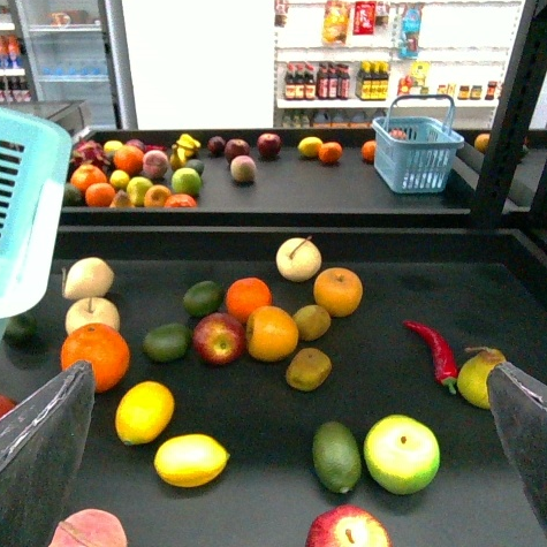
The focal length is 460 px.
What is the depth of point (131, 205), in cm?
121.6
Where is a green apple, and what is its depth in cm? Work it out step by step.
Pixel: (400, 448)
Edges: (401, 415), (401, 494)
Apparent size = 494 - 415 = 79 px
Real size ≈ 8.8 cm
Depth = focal length · real size / apparent size = 460 · 8.8 / 79 = 51.2 cm
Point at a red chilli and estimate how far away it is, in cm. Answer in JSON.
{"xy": [446, 367], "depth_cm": 68.0}
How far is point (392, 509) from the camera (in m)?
0.515
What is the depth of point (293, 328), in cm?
71.5
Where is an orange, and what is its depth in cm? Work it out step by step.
Pixel: (97, 344)
Edges: (68, 335), (125, 374)
Apparent size = √((125 - 68)² + (374 - 335)²) = 69 px
Real size ≈ 9.8 cm
Depth = focal length · real size / apparent size = 460 · 9.8 / 69 = 65.3 cm
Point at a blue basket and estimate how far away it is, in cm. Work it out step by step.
Pixel: (415, 161)
Edges: (377, 143), (463, 143)
Apparent size = 463 - 377 = 86 px
Real size ≈ 24.3 cm
Depth = focal length · real size / apparent size = 460 · 24.3 / 86 = 130.0 cm
